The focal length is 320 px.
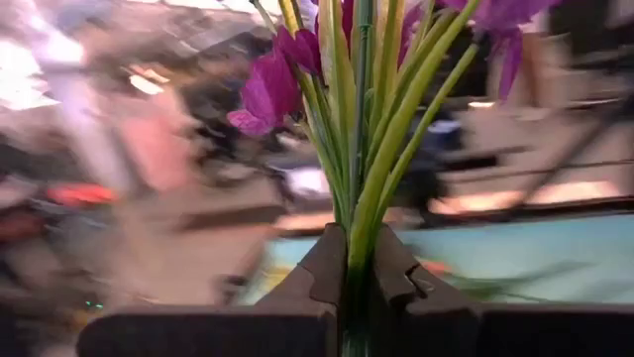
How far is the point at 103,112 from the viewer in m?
4.042

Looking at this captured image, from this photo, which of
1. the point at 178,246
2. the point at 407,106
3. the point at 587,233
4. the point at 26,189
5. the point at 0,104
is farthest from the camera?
the point at 0,104

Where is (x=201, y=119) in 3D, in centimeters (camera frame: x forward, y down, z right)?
(414.4, -80.3, -153.2)

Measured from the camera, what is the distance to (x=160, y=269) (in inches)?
109.43

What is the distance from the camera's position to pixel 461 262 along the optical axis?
1.844ft

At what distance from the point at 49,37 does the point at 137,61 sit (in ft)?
3.296

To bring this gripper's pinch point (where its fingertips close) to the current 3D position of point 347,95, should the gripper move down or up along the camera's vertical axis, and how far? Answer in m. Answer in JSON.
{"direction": "up", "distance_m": 0.046}

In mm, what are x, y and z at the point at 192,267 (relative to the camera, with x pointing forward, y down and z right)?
(2660, 713, -1059)

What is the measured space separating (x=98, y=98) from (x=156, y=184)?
4.168 ft

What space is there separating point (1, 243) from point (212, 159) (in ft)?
7.197

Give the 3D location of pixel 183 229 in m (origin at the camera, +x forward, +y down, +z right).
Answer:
(3.519, 0.528, -1.498)

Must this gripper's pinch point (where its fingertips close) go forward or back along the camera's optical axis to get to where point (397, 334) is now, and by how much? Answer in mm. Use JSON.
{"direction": "back", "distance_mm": 49}

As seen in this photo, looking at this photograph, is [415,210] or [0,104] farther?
[0,104]

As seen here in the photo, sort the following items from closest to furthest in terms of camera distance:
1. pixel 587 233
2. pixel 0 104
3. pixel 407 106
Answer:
pixel 407 106 < pixel 587 233 < pixel 0 104

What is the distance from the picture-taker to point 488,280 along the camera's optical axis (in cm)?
50.6

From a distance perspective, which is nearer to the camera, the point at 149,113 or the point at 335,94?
the point at 335,94

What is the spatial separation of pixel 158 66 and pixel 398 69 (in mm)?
4569

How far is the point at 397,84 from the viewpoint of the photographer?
9.6 cm

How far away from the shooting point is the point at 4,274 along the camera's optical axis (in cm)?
267.9

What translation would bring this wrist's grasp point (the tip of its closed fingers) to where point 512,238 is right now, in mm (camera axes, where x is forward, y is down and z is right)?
(471, 85, 341)

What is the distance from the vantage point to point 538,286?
469 mm

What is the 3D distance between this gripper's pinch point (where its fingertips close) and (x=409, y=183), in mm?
556

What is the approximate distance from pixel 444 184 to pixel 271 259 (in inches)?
16.18

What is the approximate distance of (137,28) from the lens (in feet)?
12.580

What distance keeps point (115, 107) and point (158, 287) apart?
2.694m

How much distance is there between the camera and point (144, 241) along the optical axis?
136.51 inches

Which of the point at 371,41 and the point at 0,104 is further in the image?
the point at 0,104
